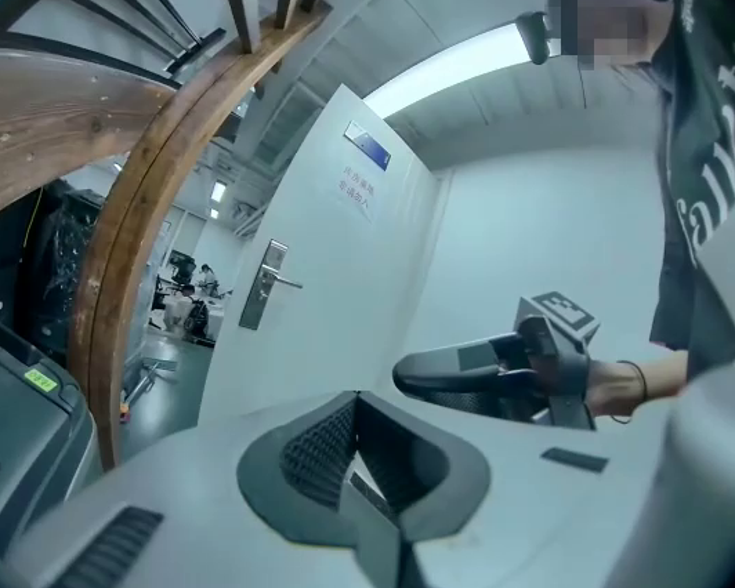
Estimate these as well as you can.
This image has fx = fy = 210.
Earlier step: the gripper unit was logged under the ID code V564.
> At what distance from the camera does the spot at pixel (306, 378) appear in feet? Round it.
About 3 ft.
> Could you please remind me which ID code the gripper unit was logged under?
The gripper unit was logged under the ID code V564.
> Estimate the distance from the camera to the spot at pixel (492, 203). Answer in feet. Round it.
About 4 ft.
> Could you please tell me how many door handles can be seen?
There is one door handle in view.
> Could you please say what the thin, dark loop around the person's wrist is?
A wristband or hair tie.
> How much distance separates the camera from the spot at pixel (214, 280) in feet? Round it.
About 13 ft.
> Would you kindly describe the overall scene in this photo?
The wide-angle view looks past a gripper towards an open white door with a sign and a printed notice on it. A person in a dark top with white lettering stands on the right, with a dark hand-held device at their hand. Curved brown wooden beams are on the left, and a workspace with equipment is visible beyond the doorway.
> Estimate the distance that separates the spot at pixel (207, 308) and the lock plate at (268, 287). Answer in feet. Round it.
About 10 ft.
